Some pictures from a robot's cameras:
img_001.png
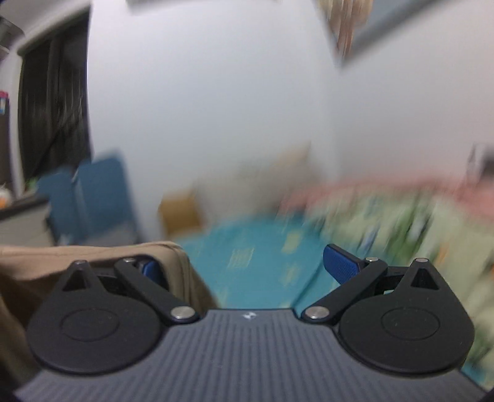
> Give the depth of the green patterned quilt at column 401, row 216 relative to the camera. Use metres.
0.51 m
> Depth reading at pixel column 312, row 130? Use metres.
1.38 m
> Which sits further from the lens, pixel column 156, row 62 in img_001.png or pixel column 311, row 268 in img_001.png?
pixel column 156, row 62 in img_001.png
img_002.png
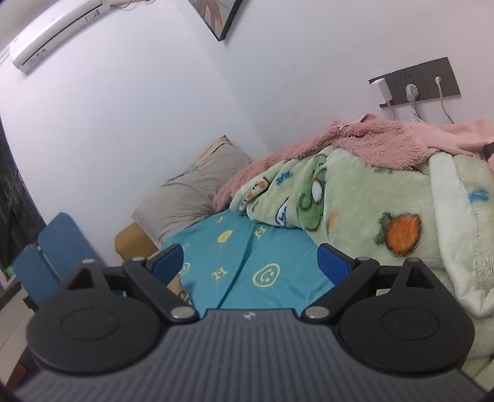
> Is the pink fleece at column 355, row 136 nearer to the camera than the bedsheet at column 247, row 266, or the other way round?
the pink fleece
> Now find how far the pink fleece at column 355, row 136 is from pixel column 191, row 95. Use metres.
1.12 m
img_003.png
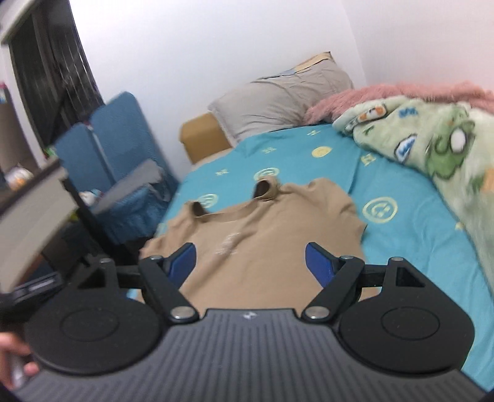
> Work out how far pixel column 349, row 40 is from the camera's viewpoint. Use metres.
1.01 m
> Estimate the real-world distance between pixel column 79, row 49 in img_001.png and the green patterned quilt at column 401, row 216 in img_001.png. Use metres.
2.31 m
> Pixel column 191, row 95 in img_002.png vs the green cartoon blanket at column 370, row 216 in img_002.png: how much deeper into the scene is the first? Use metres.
1.03 m
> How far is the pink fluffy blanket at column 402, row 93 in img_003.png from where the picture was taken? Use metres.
0.59 m
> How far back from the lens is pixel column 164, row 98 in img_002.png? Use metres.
1.24 m
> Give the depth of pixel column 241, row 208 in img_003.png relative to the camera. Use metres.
0.54 m
